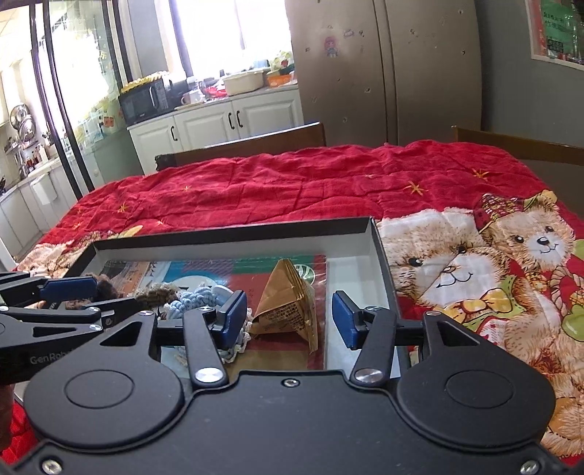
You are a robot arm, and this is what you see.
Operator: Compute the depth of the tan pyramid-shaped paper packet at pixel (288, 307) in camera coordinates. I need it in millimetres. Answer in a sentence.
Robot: The tan pyramid-shaped paper packet at pixel (288, 307) lies at roughly 154 millimeters from the camera.
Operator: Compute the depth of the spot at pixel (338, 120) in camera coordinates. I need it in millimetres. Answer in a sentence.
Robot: The spot at pixel (338, 120) lies at roughly 1185 millimeters from the camera.
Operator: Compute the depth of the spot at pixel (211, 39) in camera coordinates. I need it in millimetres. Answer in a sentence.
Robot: The spot at pixel (211, 39) lies at roughly 1698 millimeters from the camera.
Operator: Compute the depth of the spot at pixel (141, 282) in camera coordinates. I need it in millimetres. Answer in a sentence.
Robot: The spot at pixel (141, 282) lies at roughly 245 millimeters from the camera.
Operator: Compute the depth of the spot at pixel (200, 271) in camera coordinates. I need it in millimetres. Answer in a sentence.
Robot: The spot at pixel (200, 271) lies at roughly 244 millimeters from the camera.
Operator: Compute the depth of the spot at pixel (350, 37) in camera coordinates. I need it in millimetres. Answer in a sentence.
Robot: The spot at pixel (350, 37) lies at roughly 945 millimeters from the camera.
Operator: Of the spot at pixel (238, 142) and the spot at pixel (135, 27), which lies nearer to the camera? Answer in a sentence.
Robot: Comparing the spot at pixel (238, 142) with the spot at pixel (135, 27), the nearer to the camera is the spot at pixel (238, 142).
